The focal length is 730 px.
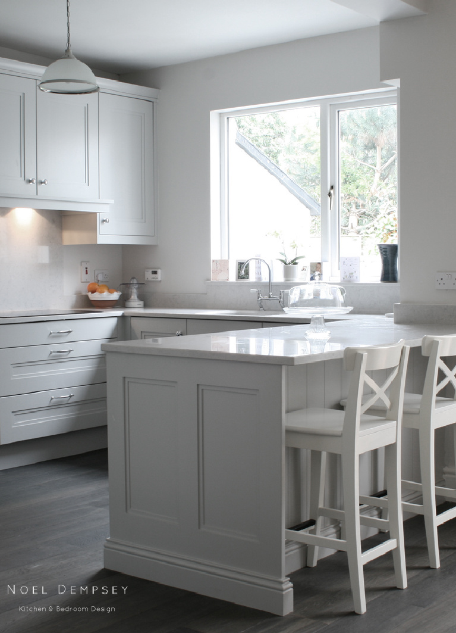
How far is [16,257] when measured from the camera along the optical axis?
15.5ft

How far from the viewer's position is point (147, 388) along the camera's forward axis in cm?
253

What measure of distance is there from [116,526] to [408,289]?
1.83 m

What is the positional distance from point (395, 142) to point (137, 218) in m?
1.82

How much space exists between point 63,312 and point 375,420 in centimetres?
265

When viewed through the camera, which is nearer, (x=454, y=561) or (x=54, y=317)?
(x=454, y=561)

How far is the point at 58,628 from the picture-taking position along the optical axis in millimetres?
2168

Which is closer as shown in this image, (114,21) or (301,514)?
(301,514)

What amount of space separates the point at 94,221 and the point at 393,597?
126 inches

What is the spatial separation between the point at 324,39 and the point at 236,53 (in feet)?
2.15

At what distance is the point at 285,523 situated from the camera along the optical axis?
8.23 feet

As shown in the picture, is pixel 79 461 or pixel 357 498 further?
pixel 79 461

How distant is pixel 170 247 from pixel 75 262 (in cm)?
67

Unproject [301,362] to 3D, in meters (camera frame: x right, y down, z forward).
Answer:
(0.22, 0.14, 2.18)

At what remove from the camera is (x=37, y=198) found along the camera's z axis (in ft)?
14.5

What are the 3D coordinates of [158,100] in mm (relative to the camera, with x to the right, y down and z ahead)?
(-495, -1531, 5188)

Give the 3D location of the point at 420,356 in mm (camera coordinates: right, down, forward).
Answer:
(862, 178, 3264)

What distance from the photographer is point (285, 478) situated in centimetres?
227

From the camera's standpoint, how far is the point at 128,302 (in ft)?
17.0

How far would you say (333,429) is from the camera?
2258 mm

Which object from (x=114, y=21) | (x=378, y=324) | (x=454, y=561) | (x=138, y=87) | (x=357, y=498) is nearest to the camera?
(x=357, y=498)

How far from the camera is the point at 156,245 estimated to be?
5289 millimetres

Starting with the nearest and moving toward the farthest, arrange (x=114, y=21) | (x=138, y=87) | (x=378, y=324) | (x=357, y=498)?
(x=357, y=498) < (x=378, y=324) < (x=114, y=21) < (x=138, y=87)
